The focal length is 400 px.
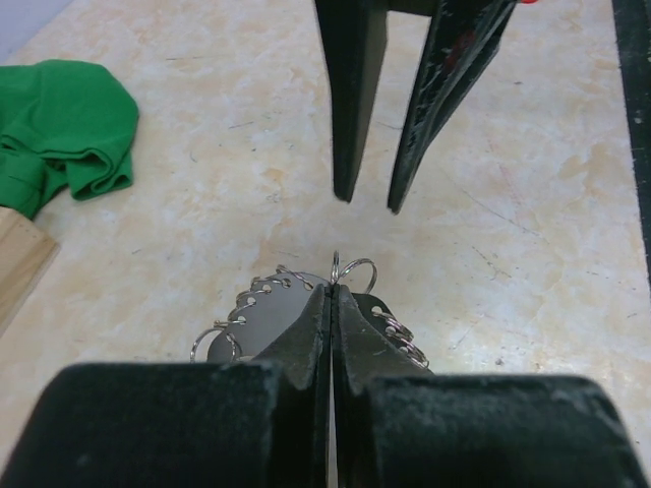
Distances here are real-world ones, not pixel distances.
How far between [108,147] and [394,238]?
25.8cm

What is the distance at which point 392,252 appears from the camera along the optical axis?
28.4cm

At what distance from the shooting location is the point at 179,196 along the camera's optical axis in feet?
1.115

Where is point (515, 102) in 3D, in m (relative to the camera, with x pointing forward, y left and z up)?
(0.348, -0.163, 0.126)

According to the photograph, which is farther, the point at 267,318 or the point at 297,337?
the point at 267,318

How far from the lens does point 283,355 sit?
0.276 feet

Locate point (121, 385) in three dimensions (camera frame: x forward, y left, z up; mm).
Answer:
(33, 18, -12)

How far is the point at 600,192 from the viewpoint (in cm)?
28.8

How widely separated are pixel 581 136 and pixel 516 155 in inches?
2.21

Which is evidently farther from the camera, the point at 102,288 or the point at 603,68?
the point at 603,68

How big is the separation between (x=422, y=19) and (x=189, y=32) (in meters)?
0.280

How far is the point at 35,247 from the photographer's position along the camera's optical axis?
0.304m

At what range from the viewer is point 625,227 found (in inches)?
10.66

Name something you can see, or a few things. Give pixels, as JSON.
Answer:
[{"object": "small ring", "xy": [356, 271]}]

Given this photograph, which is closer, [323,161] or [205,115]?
[323,161]

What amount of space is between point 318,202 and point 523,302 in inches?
6.41

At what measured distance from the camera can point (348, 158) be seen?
13.4 cm

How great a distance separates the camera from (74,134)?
1.216 feet
